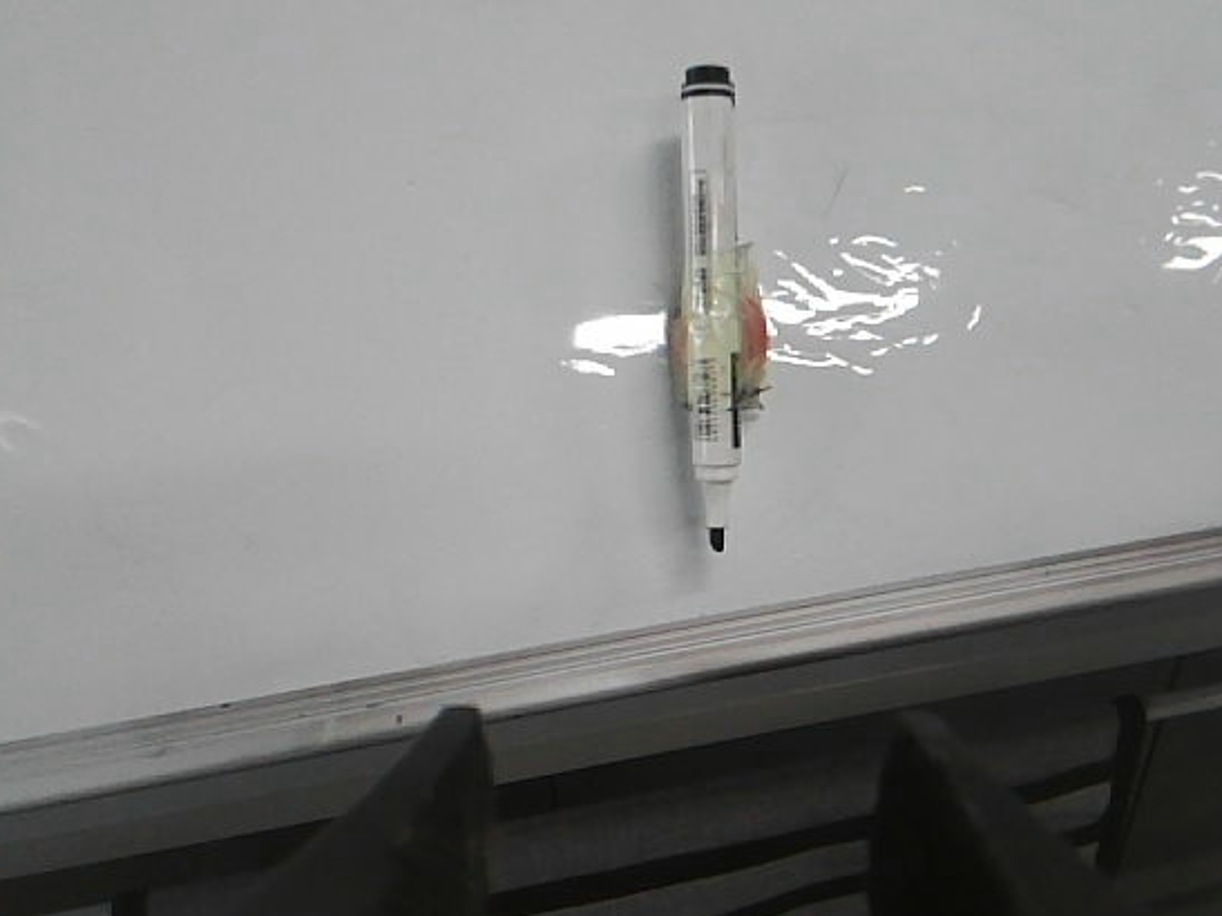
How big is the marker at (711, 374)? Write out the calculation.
True span ≈ 13.5 cm
Endpoints: (711, 65), (711, 546)
Apparent span = 546 − 65 = 481 px
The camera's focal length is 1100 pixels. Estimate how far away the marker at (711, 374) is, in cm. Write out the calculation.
Distance from the camera = focal length × true span / apparent span = 1100 × 13.5 / 481 = 30.9 cm
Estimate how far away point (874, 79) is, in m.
0.341
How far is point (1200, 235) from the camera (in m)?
0.359
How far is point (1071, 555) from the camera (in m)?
0.361
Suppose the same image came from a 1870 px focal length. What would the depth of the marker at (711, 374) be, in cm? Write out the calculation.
Distance from the camera = focal length × true span / apparent span = 1870 × 13.5 / 481 = 52.5 cm
